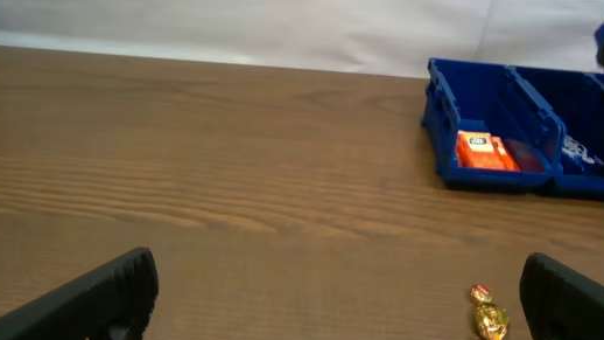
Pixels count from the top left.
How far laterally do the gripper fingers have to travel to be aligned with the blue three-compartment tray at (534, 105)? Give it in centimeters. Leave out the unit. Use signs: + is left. -18.9
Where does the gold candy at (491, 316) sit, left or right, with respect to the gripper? right
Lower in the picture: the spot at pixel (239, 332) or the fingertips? The spot at pixel (239, 332).
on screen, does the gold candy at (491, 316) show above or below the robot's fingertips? Below.
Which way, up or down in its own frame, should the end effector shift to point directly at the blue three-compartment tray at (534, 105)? down
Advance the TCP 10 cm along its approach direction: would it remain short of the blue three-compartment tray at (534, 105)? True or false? True.
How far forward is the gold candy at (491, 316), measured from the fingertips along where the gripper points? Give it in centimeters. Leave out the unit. 10.7
